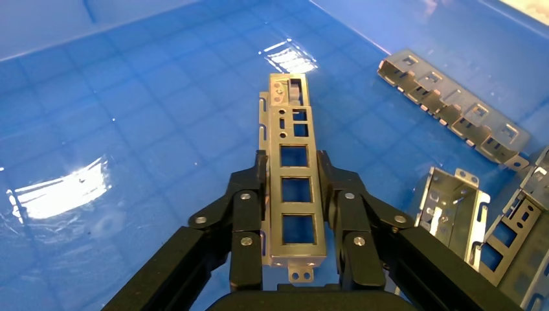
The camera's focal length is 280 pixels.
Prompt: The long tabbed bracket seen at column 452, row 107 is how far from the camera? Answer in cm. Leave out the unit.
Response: 21.3

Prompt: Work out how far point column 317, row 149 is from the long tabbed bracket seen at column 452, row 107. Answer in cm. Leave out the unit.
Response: 11.1

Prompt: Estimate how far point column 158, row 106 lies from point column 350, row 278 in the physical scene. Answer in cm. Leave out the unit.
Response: 18.5

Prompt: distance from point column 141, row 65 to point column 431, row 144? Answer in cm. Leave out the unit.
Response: 24.0

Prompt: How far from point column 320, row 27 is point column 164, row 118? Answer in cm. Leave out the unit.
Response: 17.7

